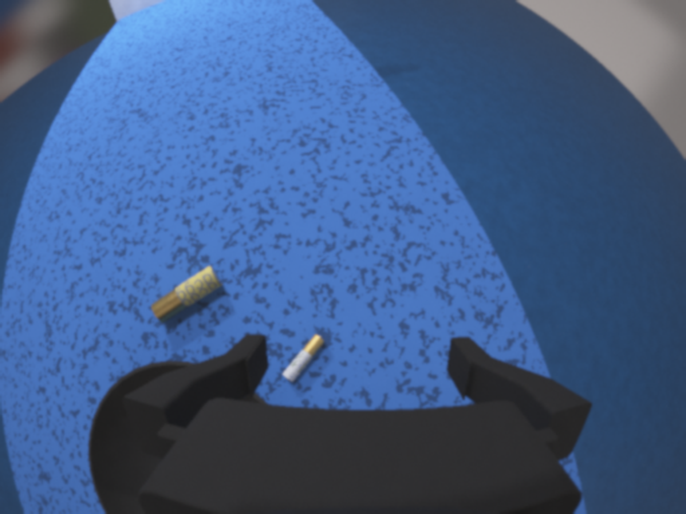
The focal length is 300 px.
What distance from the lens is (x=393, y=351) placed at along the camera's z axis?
24.9 cm

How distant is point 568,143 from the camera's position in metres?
1.471

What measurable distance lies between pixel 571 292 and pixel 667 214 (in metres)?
1.573

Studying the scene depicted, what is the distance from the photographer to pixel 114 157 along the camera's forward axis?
1.117ft

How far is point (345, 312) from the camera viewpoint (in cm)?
26.2

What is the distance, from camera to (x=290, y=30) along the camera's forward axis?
1.637ft

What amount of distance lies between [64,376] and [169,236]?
20.8cm

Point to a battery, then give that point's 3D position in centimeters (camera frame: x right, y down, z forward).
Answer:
(303, 358), at (-3.2, 8.2, 23.4)

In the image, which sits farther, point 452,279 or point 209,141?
point 209,141

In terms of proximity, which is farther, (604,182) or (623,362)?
(604,182)

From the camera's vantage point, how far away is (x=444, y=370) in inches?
9.54

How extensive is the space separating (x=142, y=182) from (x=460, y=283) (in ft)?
1.279

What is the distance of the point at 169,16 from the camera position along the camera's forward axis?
1.974 feet

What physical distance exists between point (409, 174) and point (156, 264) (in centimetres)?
29.5

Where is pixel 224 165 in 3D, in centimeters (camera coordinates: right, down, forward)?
(-14.1, -10.9, 33.0)

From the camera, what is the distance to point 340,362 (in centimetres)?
24.4

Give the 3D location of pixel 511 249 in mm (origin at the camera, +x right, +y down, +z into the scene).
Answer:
(696, -31, 1121)

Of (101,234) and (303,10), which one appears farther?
(303,10)
